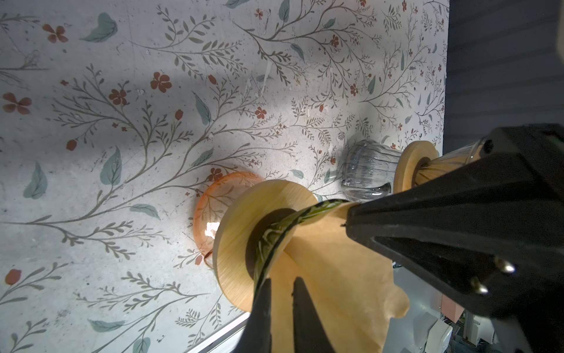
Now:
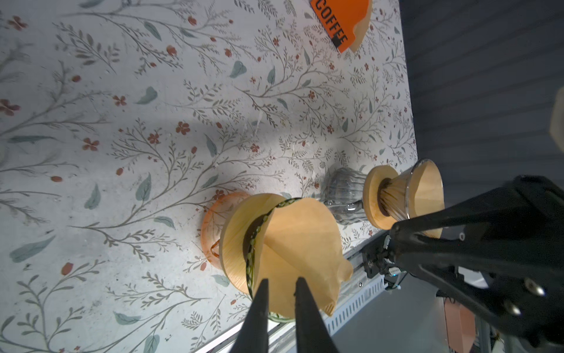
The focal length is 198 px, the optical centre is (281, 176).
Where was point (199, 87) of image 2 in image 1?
[182, 19]
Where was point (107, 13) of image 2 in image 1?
out of view
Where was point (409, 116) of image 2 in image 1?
[443, 77]
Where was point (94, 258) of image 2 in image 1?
[50, 261]
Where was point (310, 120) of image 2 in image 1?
[331, 77]
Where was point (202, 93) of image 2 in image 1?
[187, 30]
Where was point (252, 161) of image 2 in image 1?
[257, 130]
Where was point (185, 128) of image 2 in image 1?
[165, 82]
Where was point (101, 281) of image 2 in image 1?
[66, 288]
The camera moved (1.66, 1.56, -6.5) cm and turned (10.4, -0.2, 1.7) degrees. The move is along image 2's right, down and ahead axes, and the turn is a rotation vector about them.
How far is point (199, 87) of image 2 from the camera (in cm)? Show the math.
In image 1: (182, 19)
Lens distortion: small, but non-square pixels can throw off triangulation
Depth by eye ~ 27.4 cm
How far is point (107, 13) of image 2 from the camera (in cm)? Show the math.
In image 1: out of view, so can't triangulate
Depth by eye ~ 22.2 cm
